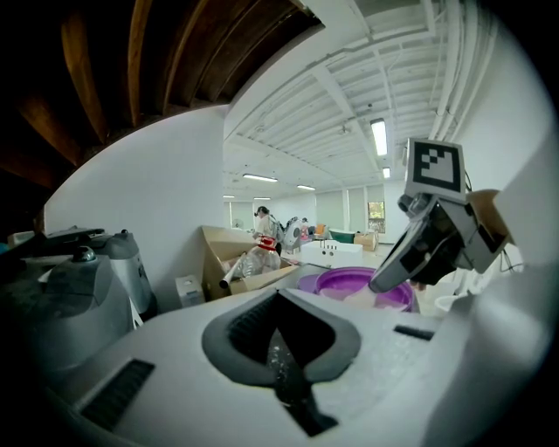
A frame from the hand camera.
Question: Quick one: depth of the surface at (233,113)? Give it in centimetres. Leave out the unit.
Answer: 119.1

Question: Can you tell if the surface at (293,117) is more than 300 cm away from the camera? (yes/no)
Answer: No.

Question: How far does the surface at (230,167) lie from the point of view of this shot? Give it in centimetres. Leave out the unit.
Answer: 324.0

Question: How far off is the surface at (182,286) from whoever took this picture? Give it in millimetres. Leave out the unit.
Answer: 736

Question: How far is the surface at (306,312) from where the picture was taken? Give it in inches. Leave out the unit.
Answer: 2.8

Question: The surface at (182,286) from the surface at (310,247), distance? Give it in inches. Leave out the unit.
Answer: 115.7

